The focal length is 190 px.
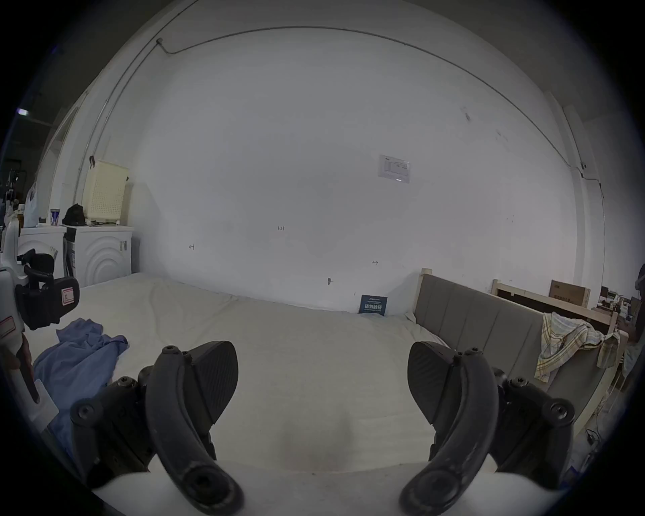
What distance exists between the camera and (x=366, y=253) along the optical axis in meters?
1.169

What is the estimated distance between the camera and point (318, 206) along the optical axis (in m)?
1.141

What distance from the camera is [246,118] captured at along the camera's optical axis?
1.069m

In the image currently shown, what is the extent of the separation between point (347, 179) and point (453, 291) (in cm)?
88.5

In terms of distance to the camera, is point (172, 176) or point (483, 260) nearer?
point (172, 176)

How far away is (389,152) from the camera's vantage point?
1.118 m

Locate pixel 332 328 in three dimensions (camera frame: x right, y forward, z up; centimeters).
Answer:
(4.9, 88.3, -33.9)

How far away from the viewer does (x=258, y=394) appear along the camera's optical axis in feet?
1.311

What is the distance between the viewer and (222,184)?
3.651 feet

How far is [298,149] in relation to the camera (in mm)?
1105

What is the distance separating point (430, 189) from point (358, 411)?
1.333 m

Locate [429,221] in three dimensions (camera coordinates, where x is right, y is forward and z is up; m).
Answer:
(0.735, 1.162, 0.250)

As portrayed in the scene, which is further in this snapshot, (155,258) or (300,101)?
(155,258)

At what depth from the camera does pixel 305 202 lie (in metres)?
1.137

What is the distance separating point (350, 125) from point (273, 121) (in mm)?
530

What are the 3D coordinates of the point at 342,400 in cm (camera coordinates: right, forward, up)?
(5.4, 41.9, -38.3)

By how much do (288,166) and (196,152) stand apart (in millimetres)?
758

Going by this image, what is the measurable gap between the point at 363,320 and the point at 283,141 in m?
1.230

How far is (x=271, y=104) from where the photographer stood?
1.062 meters

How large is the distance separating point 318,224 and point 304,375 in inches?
33.42
